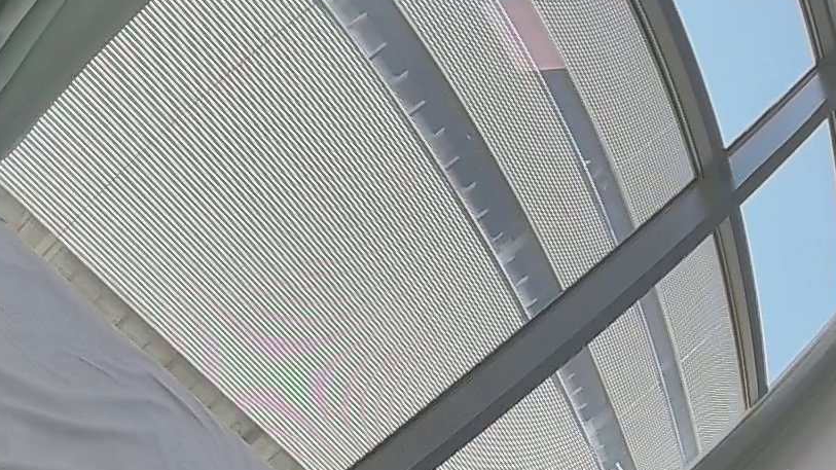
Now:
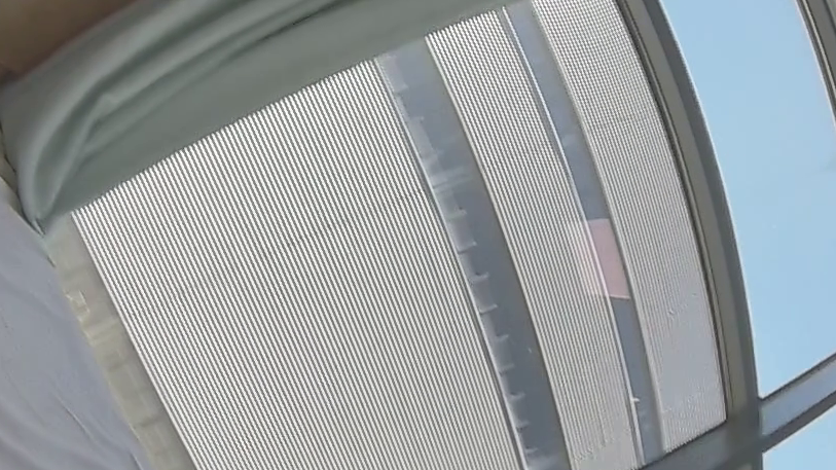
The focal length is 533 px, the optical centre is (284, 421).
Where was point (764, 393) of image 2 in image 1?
[728, 143]
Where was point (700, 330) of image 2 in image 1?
[648, 94]
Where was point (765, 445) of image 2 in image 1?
[739, 197]
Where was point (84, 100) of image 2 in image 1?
out of view
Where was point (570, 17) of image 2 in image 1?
out of view
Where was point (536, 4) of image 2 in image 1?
out of view
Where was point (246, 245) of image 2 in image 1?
[184, 131]
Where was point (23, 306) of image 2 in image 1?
out of view
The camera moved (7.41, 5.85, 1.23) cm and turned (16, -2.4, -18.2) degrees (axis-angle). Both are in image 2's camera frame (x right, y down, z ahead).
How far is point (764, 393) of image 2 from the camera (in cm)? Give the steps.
Match in image 1: (728, 143)
Lens distortion: too large to triangulate
Depth by eye ≈ 141.9 cm
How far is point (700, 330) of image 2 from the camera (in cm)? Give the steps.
Match in image 1: (648, 94)
Lens distortion: too large to triangulate
Depth by eye ≈ 135.3 cm
